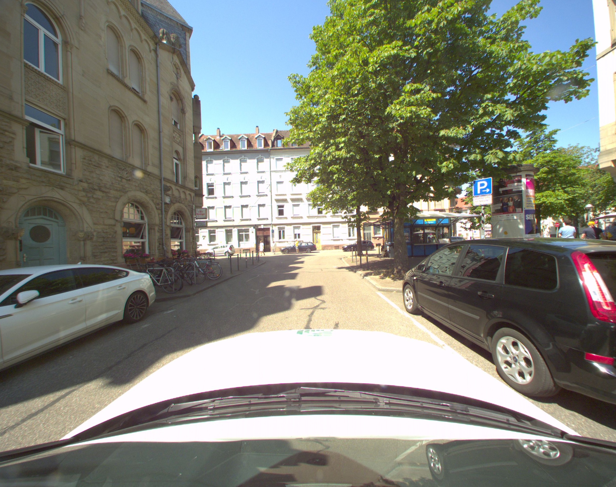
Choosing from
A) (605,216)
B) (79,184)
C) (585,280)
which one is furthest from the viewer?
(605,216)

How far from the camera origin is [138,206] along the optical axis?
38.8 ft

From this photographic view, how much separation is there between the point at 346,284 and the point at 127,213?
10881 millimetres

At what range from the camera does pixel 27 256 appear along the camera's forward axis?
23.8 feet

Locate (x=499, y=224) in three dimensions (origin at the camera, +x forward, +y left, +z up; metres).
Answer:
(9.36, -7.62, 0.70)

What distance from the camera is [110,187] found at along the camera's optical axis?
32.2 feet

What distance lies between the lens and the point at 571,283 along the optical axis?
207 centimetres

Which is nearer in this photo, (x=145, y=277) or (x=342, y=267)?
(x=145, y=277)

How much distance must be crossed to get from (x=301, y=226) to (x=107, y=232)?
26.7 meters

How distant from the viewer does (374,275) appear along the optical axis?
9185mm

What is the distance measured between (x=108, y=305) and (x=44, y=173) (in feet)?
21.6

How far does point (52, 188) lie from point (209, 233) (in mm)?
29065

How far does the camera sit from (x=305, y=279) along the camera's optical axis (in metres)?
9.65

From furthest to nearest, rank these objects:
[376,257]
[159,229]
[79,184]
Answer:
[376,257]
[159,229]
[79,184]

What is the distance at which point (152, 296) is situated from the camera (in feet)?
18.6

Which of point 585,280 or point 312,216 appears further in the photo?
point 312,216

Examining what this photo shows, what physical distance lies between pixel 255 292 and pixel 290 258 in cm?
1435

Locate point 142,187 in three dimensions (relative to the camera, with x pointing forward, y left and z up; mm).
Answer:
(11714, 8634, 2718)

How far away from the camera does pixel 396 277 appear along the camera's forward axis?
28.2 feet

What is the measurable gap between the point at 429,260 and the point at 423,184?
588cm

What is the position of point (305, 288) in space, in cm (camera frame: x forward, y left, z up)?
(782, 22, -154)

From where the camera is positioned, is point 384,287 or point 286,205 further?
point 286,205

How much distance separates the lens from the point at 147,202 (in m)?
12.0
